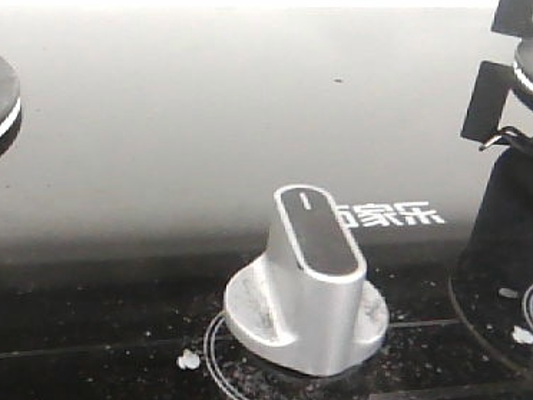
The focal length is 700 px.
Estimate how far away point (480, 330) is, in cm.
21.9
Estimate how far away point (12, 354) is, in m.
0.203
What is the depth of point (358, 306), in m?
0.171
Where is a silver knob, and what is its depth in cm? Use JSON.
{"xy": [301, 306], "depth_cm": 17.0}
